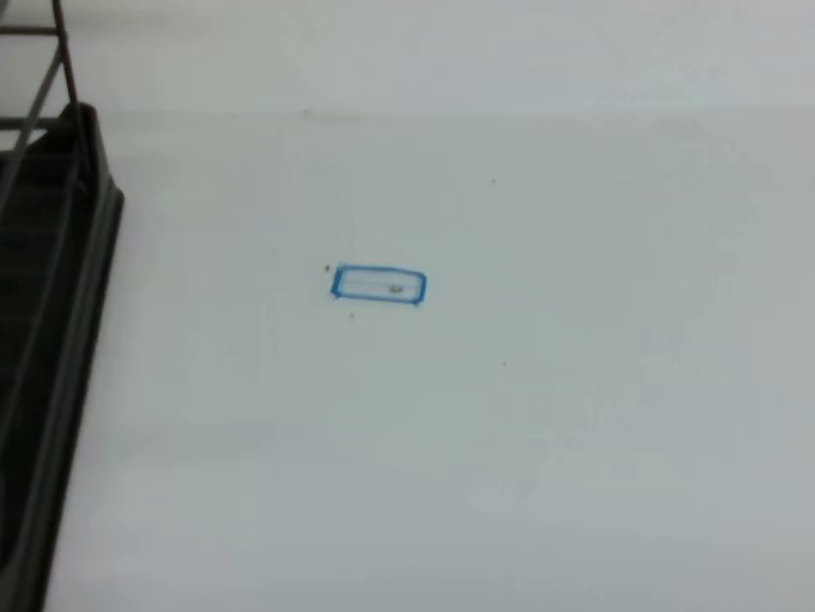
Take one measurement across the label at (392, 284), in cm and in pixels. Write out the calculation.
Actual span ≈ 3.8 cm
Edges: (334, 279), (426, 288)
Span in the image = √((426 − 334)² + (288 − 279)²) = 92 px
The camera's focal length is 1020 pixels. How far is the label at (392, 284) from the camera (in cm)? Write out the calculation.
Distance from the camera = focal length × actual span / span in the image = 1020 × 3.8 / 92 = 42.1 cm
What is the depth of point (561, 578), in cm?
31.2
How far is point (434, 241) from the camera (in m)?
0.442
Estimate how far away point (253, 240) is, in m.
0.438
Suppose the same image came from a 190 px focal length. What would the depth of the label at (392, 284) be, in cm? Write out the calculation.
Distance from the camera = focal length × actual span / span in the image = 190 × 3.8 / 92 = 7.8 cm
